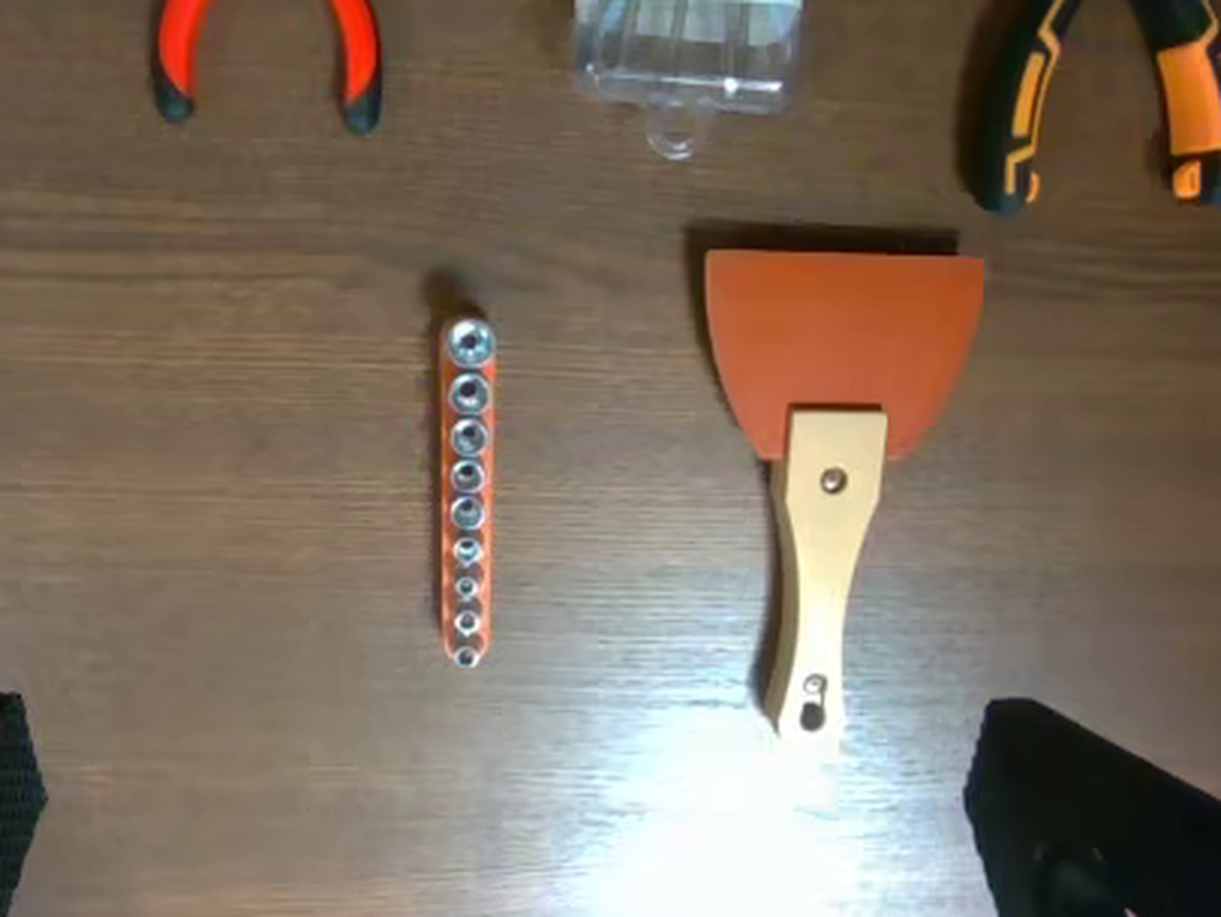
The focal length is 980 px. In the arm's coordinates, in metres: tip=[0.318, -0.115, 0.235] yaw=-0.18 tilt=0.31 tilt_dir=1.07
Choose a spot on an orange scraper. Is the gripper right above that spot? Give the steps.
Orange scraper: pixel (840, 329)
Spot straight below the gripper: (426, 394)
Gap right in the picture ≈ 0.139 m
Gap up in the picture ≈ 0.024 m
Picture right, in the arm's axes = (cos(yaw), sin(yaw)) = (cos(-0.18), sin(-0.18)) = (0.984, -0.179)
Picture up, in the arm's axes = (-sin(yaw), cos(yaw)) = (0.179, 0.984)
Move = gap right · picture right + gap up · picture up = 0.139 · (0.984, -0.179) + 0.024 · (0.179, 0.984) = (0.141, -0.001) m
New position = tip + move = (0.318, -0.115) + (0.141, -0.001) = (0.459, -0.116) m
Distance to move = √(0.141² + (-0.001)²) = 0.141 m
Lined up (within 0.02 m)? 0.141 ≥ 0.02, so no
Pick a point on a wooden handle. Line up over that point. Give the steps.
Wooden handle: pixel (834, 461)
Spot straight below the gripper: (426, 394)
Gap right in the picture ≈ 0.139 m
Gap up in the picture ≈ -0.021 m
Picture right, in the arm's axes = (cos(yaw), sin(yaw)) = (cos(-0.18), sin(-0.18)) = (0.984, -0.179)
Picture up, in the arm's axes = (-sin(yaw), cos(yaw)) = (0.179, 0.984)
Move = gap right · picture right + gap up · picture up = 0.139 · (0.984, -0.179) + (-0.021) · (0.179, 0.984) = (0.133, -0.046) m
New position = tip + move = (0.318, -0.115) + (0.133, -0.046) = (0.451, -0.161) m
Distance to move = √(0.133² + (-0.046)²) = 0.141 m
Lined up already (within 0.02 m)? 0.141 ≥ 0.02, so no
